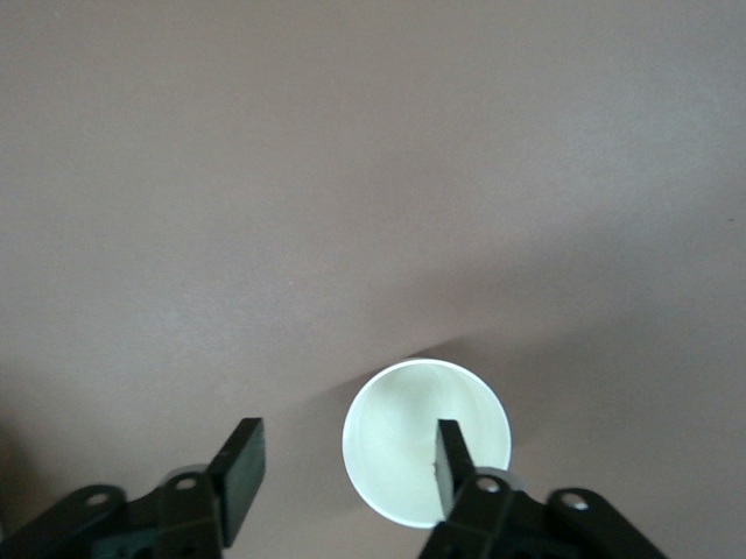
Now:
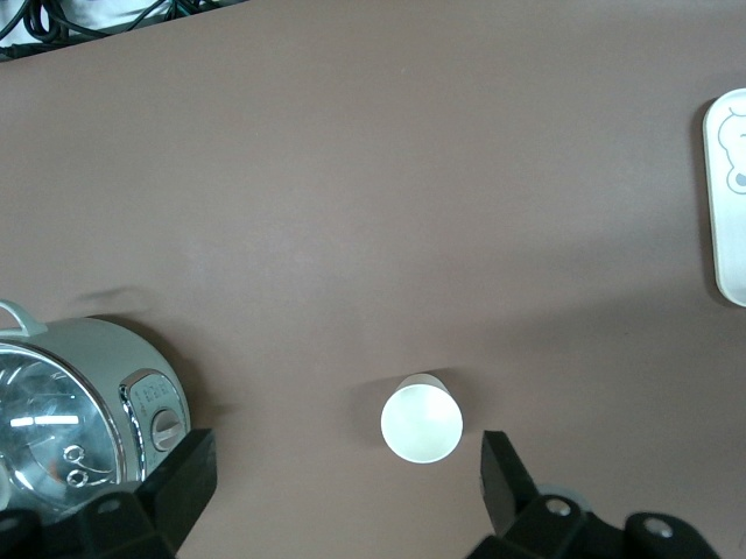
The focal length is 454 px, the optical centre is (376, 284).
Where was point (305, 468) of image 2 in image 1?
out of view
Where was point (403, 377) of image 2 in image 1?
[376, 372]
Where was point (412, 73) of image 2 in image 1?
out of view
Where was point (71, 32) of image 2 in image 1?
out of view
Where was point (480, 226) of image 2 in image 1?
[454, 98]
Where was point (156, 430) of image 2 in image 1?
out of view
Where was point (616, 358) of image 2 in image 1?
[719, 269]
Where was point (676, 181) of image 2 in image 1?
out of view
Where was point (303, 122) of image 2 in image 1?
out of view
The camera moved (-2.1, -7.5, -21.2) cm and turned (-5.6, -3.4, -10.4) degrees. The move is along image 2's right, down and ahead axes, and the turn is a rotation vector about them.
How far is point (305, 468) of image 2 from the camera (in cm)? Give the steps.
In image 1: out of view, so can't triangulate
Depth ≈ 52.8 cm
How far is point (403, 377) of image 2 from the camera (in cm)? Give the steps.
In image 1: (376, 372)
Lens distortion: small
Corrected for the turn = (376, 372) rotated by (5.6, 3.4, 10.4) degrees = (391, 328)
Parallax in y = 328 - 377 = -49 px
Pixels from centre = 328 - 284 = 44 px
Depth = (focal length · move down - pixels from centre · move ahead) / parallax = (454 · (-7.5) - 44 · (-21.2)) / (-49) = (-3405 - (-932.8)) / (-49) = -2472.2 / (-49) = 50.5 cm
